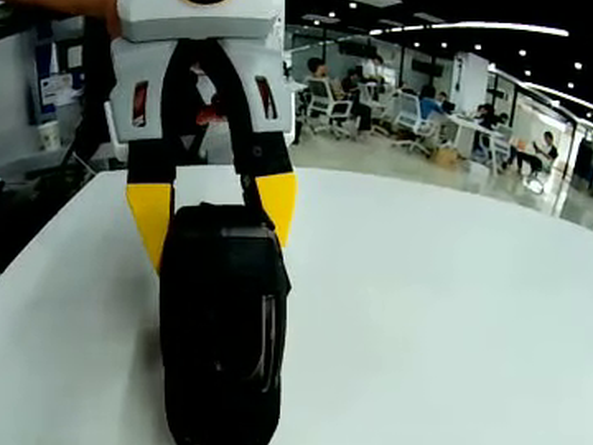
camera to the surface at x=257, y=4 distance pls
Options: 5 inches | 9 inches
5 inches
distance camera the surface at x=371, y=40
Options: 276 inches | 195 inches | 390 inches
195 inches
Estimate how far from the lens the surface at x=373, y=437 is.
Options: 34 inches | 6 inches | 10 inches | 19 inches
6 inches
